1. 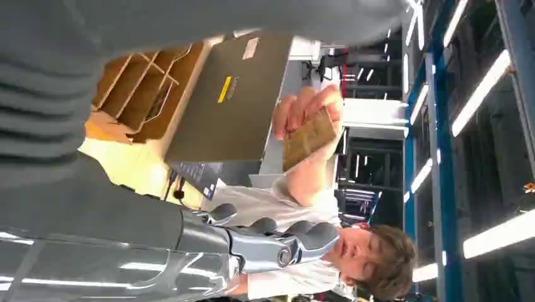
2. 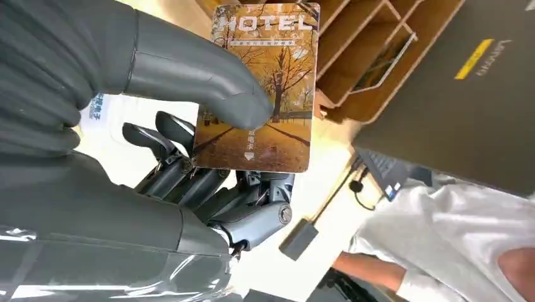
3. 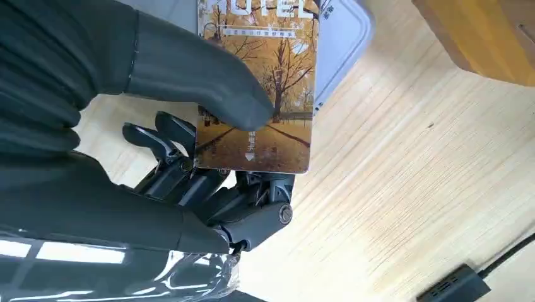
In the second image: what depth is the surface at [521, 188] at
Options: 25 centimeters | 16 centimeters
25 centimeters
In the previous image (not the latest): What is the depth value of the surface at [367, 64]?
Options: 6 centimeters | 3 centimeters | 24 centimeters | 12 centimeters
24 centimeters
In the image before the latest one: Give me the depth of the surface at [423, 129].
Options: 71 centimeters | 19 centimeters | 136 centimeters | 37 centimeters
37 centimeters
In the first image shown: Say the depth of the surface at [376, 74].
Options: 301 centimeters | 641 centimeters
641 centimeters
